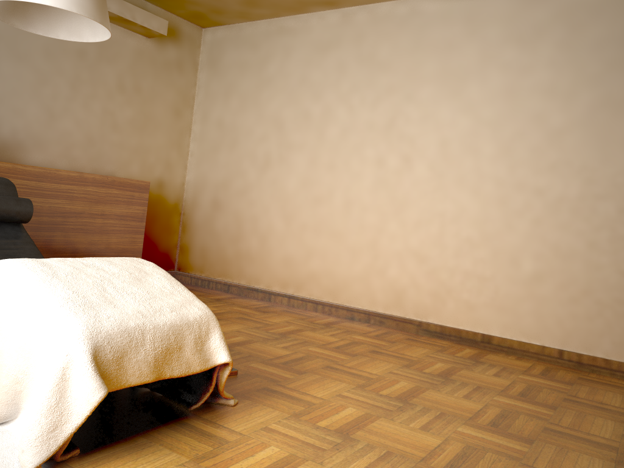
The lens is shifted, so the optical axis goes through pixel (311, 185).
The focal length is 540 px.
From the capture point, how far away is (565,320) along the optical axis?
10.8ft

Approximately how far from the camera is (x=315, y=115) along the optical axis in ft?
14.6

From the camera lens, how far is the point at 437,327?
372 cm

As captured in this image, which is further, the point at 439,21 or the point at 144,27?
the point at 144,27

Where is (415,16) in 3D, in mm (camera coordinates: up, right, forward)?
(1272, 778, 4055)

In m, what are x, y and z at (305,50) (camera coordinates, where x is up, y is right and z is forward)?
(1.15, -0.05, 4.59)

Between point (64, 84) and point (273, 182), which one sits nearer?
point (64, 84)

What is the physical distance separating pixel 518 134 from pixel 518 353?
1.41 metres

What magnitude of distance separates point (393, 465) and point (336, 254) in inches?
99.9

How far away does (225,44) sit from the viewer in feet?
16.8

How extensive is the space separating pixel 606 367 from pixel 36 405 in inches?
119

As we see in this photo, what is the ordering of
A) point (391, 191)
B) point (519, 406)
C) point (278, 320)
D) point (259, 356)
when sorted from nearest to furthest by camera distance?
point (519, 406)
point (259, 356)
point (278, 320)
point (391, 191)

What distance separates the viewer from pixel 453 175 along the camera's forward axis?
148 inches

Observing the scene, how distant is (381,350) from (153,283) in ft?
5.53

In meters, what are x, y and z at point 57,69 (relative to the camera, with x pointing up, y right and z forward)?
(0.88, -1.93, 4.08)

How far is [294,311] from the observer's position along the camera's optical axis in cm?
419

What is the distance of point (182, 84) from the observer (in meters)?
5.11

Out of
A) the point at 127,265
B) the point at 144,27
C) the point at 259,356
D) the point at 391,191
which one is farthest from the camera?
the point at 144,27

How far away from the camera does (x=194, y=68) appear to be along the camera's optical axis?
5.23 m

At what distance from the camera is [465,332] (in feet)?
11.9

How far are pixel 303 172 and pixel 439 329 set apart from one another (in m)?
1.65

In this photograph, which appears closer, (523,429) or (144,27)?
(523,429)

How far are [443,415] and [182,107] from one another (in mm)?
3810
